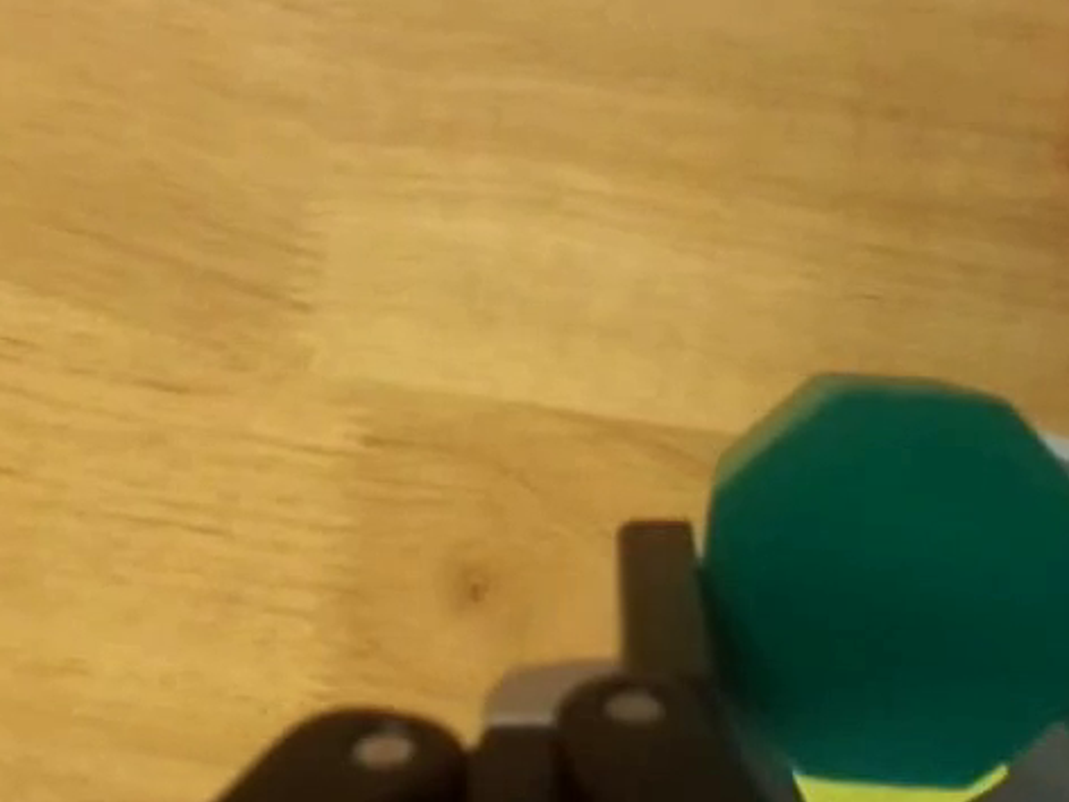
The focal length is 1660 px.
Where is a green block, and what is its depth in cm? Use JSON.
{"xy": [902, 517], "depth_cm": 15.4}
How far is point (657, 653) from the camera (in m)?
0.14
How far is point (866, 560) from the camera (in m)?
0.15
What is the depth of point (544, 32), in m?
0.28
